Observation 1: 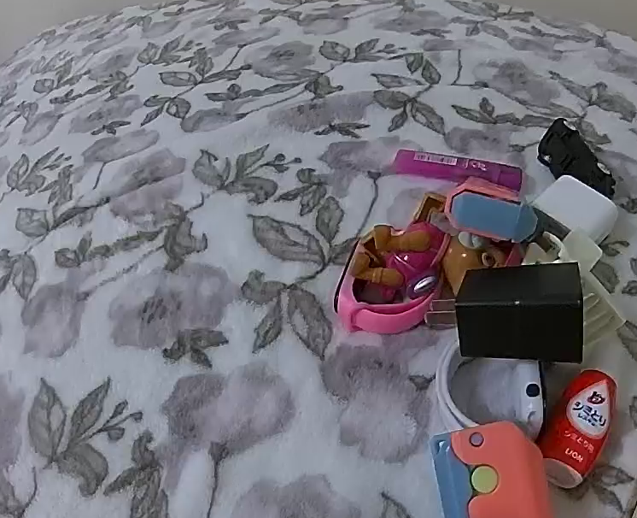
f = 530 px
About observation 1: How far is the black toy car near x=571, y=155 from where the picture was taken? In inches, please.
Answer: 11.8 inches
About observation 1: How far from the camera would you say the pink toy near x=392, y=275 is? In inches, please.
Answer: 9.8 inches
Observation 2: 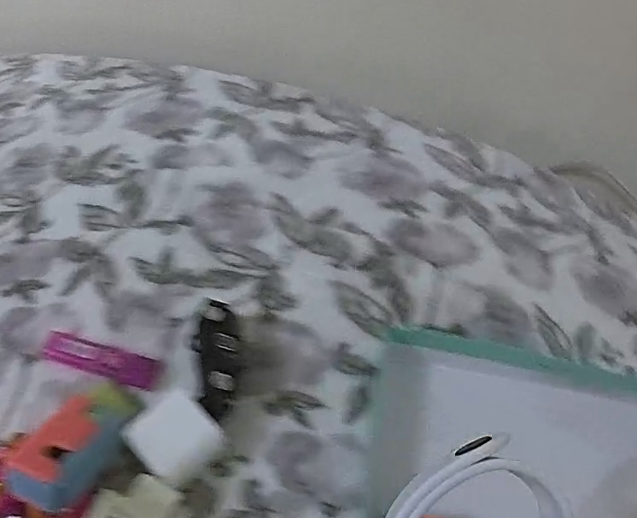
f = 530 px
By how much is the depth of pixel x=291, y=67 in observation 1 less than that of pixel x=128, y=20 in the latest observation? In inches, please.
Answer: 3.2 inches
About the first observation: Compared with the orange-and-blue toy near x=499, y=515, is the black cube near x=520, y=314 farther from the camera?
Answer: yes
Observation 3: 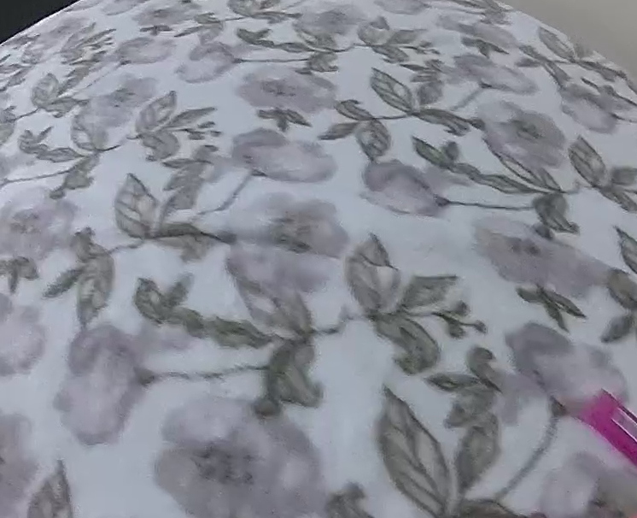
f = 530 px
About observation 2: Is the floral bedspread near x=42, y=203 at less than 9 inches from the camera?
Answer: no
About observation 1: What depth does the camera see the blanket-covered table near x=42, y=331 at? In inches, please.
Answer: 11.3 inches
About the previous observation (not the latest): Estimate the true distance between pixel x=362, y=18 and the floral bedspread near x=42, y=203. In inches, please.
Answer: 12.7 inches
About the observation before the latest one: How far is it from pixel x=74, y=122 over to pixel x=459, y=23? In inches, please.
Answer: 14.2 inches
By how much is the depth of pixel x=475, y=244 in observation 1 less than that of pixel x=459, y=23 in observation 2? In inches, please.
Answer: 7.9 inches
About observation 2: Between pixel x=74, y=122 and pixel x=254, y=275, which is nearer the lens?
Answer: pixel x=254, y=275
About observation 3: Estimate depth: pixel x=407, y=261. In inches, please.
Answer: 10.5 inches
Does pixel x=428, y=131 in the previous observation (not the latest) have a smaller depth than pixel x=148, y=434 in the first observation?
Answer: no
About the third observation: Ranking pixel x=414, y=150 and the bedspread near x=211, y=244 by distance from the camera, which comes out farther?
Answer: pixel x=414, y=150
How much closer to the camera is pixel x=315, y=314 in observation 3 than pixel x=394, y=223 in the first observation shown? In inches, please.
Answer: 2.0 inches
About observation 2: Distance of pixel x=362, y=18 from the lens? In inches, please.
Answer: 18.4 inches
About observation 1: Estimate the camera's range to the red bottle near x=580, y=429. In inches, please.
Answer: 7.4 inches
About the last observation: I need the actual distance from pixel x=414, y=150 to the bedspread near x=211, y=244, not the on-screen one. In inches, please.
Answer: 5.4 inches
